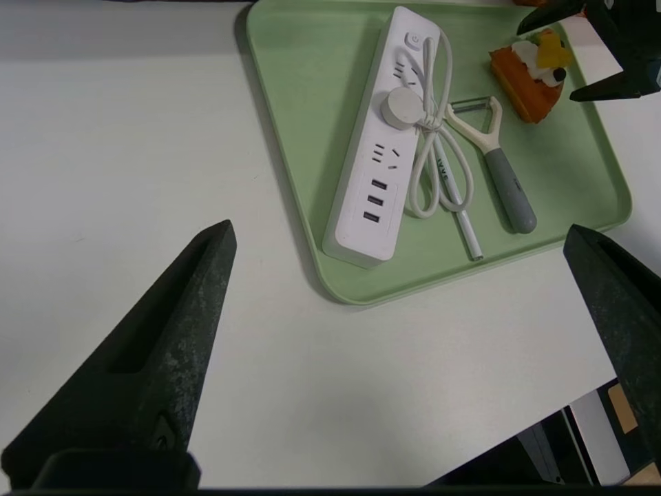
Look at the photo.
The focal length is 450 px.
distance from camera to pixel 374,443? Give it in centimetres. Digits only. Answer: 32.0
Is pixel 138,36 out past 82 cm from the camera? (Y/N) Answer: N
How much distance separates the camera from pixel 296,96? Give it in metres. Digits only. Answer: 0.371
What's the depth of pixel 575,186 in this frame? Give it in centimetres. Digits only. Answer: 45.4
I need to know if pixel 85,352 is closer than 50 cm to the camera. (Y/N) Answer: Y
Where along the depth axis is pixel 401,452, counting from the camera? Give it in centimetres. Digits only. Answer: 32.5
